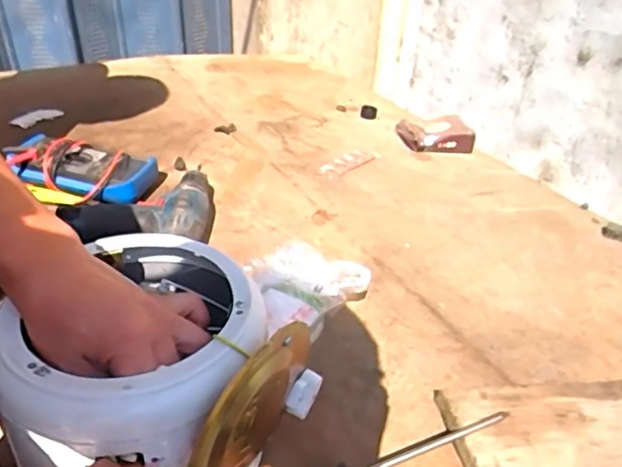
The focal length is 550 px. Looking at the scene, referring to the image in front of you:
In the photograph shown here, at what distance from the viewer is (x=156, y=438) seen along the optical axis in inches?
12.82

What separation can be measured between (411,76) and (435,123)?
67.0 centimetres

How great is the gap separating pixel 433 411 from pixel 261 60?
1.101m

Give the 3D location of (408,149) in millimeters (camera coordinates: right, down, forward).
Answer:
(180, -156, 1011)

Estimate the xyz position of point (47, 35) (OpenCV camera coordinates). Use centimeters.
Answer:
(-66.5, -49.9, 138.1)

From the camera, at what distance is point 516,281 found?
68.1 centimetres

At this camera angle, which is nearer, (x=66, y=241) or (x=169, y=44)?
(x=66, y=241)

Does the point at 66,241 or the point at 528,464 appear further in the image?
the point at 528,464

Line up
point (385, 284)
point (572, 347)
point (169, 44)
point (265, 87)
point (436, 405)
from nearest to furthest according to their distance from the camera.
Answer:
point (436, 405) → point (572, 347) → point (385, 284) → point (265, 87) → point (169, 44)

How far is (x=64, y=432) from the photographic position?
316mm

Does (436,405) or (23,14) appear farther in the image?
(23,14)

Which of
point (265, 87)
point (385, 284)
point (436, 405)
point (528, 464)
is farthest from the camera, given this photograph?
point (265, 87)

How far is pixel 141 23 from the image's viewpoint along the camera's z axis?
1483mm

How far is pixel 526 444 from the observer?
17.80 inches

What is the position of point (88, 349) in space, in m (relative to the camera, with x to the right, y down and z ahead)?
(-0.134, 0.070, 0.330)

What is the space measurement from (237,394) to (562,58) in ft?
3.849

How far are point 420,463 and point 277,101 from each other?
2.783 ft

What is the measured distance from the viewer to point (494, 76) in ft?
4.557

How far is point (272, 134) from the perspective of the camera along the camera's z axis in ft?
3.323

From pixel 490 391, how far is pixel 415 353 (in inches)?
3.55

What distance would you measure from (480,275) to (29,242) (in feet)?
1.698

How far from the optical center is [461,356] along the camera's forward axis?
56.6 centimetres

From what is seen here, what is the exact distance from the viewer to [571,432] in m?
0.468
